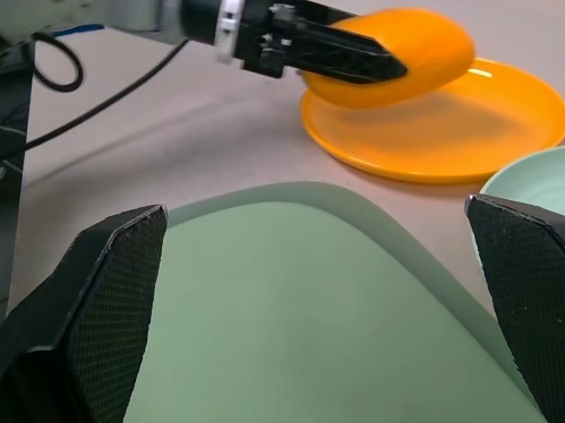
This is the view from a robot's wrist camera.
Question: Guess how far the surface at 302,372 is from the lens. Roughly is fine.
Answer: Roughly 19 cm

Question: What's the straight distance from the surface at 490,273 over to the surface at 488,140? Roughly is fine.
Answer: Roughly 25 cm

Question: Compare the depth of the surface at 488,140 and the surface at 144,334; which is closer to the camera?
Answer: The surface at 144,334

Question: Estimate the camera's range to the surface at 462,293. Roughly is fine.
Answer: Roughly 22 cm

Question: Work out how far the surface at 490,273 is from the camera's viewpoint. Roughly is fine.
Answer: Roughly 9 cm

